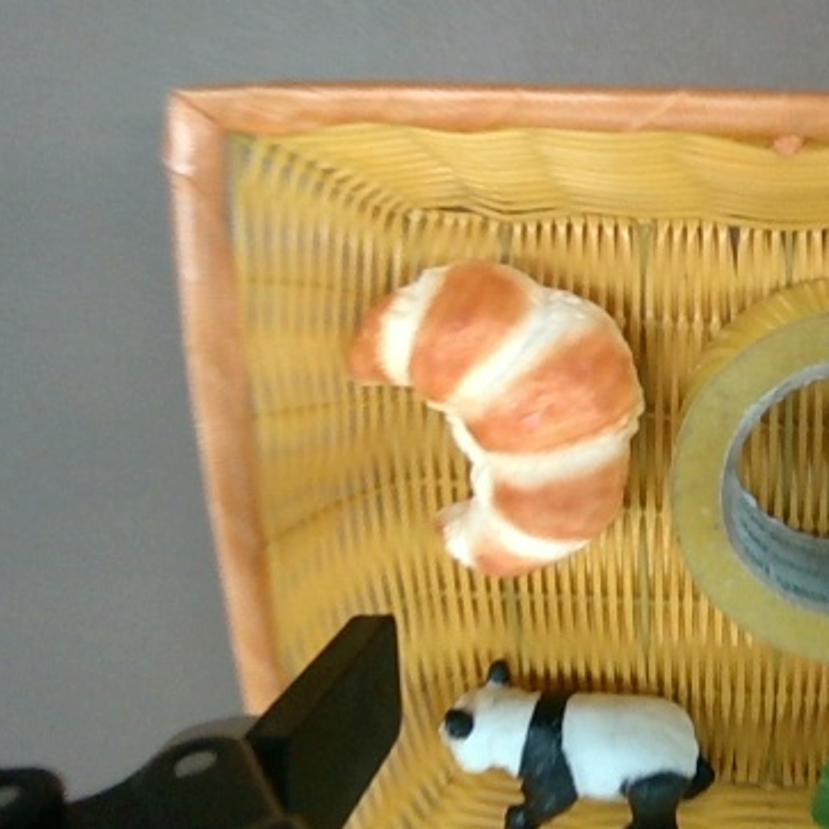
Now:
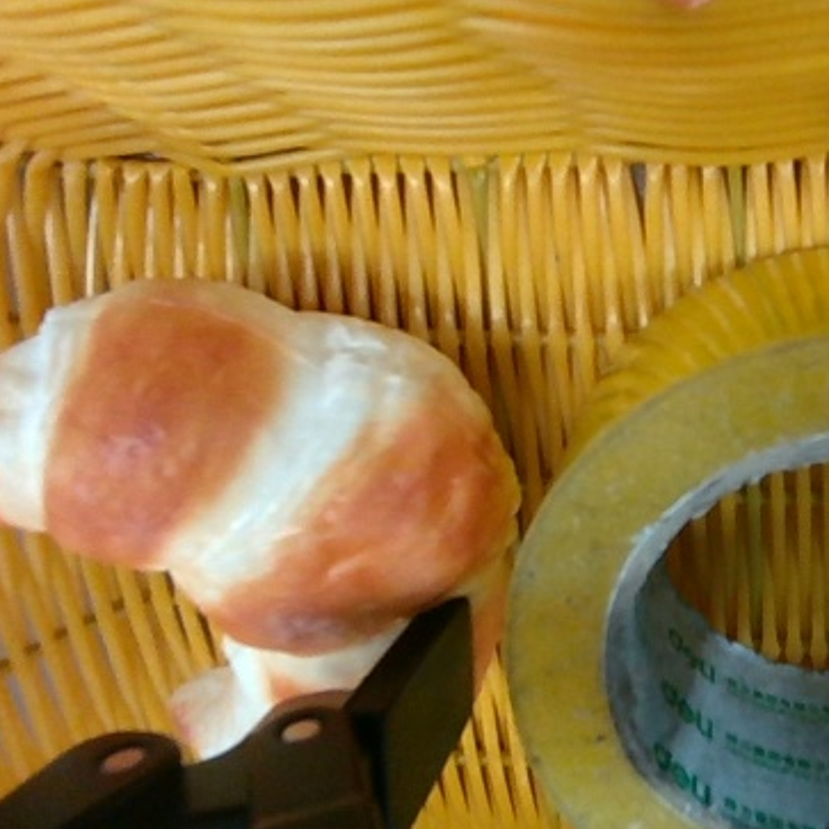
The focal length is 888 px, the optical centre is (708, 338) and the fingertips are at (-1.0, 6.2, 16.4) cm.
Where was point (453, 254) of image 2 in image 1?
[626, 273]
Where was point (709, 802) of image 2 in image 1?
[768, 573]
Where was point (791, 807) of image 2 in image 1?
[811, 586]
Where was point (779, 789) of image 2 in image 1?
[804, 579]
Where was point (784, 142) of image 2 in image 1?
[818, 219]
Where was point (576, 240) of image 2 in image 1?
[698, 269]
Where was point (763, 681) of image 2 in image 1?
[790, 538]
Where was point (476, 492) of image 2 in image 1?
[616, 380]
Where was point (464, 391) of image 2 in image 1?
[619, 335]
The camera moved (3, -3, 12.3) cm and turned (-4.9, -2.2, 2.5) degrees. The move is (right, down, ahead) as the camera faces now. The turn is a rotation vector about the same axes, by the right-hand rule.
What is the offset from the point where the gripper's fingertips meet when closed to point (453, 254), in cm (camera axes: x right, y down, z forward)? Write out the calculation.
Same point in image 1: (626, 273)
Lens distortion: small
Without the rotation = (626, 273) rotated by (4.9, 2.2, -2.5) degrees = (655, 199)
Disparity in x = 655 - 453 = 202 px
Pixels from centre = 655 - 708 = -53 px
Depth = (focal length * move right - pixels from centre * move ahead) / disparity = (888 * 3 - (-53) * 12.3) / 202 = (2664 - (-651.9)) / 202 = 3315.9 / 202 = 16.4 cm
Right of the camera = (x - centre x) * depth / focal length = (453 - 708) * 16.4 / 888 = -4.7 cm
Down from the camera = (y - centre y) * depth / focal length = (254 - 338) * 16.4 / 888 = -1.6 cm
Offset = (right, down, depth) - fingertips = (-4.7, -1.6, 16.4) - (-1.0, 6.2, 16.4) = (-3.7, -7.8, 0.0) cm
Between the fingers? no
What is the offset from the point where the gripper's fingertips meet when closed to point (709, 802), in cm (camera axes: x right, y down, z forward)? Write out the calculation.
Same point in image 1: (768, 573)
Lens distortion: small
Without the rotation = (768, 573) rotated by (4.9, 2.2, -2.5) degrees = (809, 491)
Disparity in y = 491 - 802 = -311 px
Pixels from centre = 491 - 338 = 153 px
Depth = (focal length * move down - pixels from centre * move ahead) / disparity = (888 * (-3) - 153 * 12.3) / (-311) = (-2664 - 1881.9) / (-311) = -4545.9 / (-311) = 14.6 cm
Right of the camera = (x - centre x) * depth / focal length = (709 - 708) * 14.6 / 888 = 0.0 cm
Down from the camera = (y - centre y) * depth / focal length = (802 - 338) * 14.6 / 888 = 7.6 cm
Offset = (right, down, depth) - fingertips = (0.0, 7.6, 14.6) - (-1.0, 6.2, 16.4) = (1.0, 1.4, -1.8) cm
Between the fingers? maybe
